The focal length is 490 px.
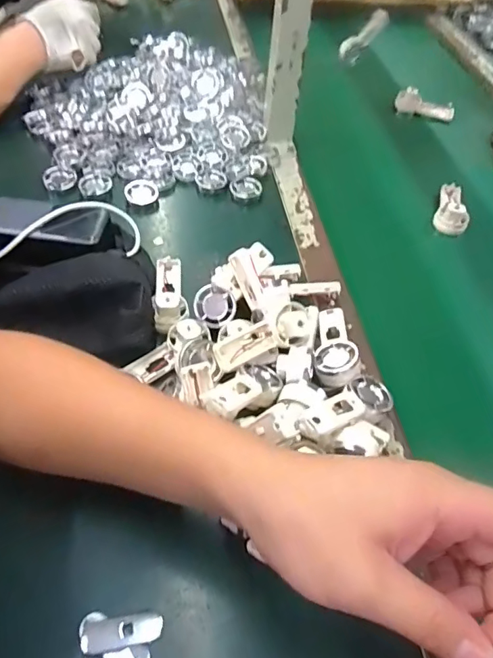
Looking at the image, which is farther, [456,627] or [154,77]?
[154,77]

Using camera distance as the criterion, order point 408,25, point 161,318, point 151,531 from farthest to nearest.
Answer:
point 408,25 → point 161,318 → point 151,531

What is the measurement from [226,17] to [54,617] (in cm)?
105.7

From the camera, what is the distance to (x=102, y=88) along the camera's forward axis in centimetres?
68.2

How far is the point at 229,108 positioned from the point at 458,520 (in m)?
0.630

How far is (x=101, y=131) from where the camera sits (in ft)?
2.098

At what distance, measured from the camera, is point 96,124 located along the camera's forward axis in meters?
0.642

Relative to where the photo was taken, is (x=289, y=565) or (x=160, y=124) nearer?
(x=289, y=565)

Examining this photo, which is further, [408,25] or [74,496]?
[408,25]

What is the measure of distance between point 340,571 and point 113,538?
8.43 inches

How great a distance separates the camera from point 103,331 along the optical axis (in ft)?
1.361

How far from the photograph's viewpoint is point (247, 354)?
1.345 feet

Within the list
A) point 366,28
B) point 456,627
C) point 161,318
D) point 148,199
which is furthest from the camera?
point 366,28

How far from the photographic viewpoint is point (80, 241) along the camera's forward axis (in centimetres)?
47.1

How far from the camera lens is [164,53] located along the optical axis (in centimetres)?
74.9

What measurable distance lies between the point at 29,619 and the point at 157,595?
0.088 m

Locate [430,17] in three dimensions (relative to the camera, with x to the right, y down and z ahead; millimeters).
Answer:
(383, -648, 1066)

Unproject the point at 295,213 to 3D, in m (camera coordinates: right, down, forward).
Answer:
(0.058, -0.138, 0.600)

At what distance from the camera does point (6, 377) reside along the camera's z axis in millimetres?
311

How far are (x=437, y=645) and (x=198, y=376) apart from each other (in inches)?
9.00

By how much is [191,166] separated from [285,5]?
20.5 cm

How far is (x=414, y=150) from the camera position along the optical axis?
76.6cm

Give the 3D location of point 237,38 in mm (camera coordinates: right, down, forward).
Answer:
(-19, -520, 907)
